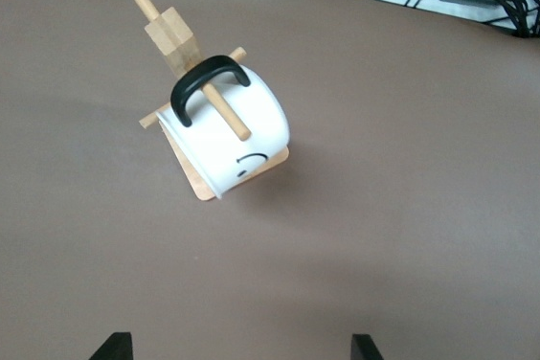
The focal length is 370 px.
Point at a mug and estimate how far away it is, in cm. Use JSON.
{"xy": [222, 159], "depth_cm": 30.7}
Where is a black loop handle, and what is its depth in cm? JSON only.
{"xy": [216, 65], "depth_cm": 26.8}
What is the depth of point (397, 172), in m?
0.592
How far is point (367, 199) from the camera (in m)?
0.591
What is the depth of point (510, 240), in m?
0.590
